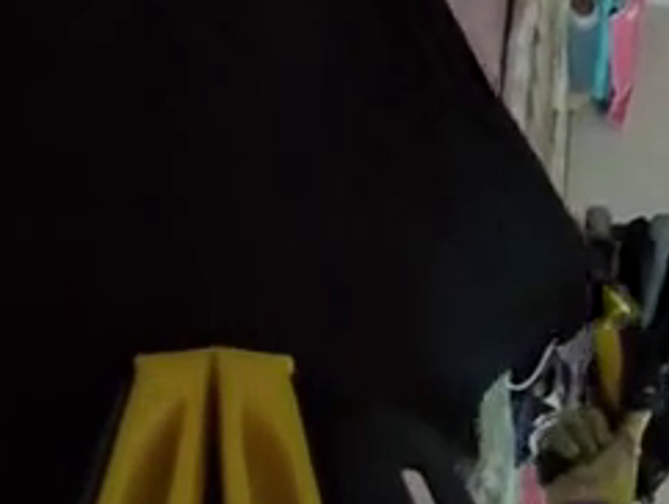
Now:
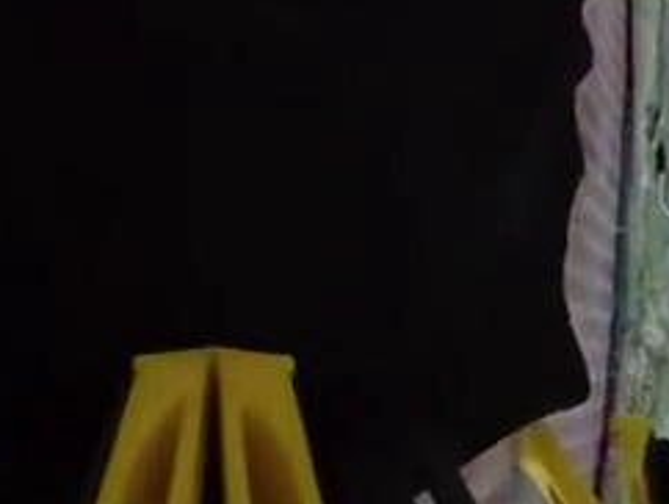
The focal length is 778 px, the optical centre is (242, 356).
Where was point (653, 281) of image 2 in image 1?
[493, 436]
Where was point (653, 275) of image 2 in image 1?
[493, 432]
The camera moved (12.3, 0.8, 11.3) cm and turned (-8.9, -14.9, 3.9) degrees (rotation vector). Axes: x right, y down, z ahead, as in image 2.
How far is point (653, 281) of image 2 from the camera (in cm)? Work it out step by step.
In image 1: (493, 436)
Lens distortion: too large to triangulate
Estimated depth ≈ 61.6 cm
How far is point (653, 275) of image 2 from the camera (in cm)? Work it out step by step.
In image 1: (493, 432)
Lens distortion: too large to triangulate
Estimated depth ≈ 61.4 cm
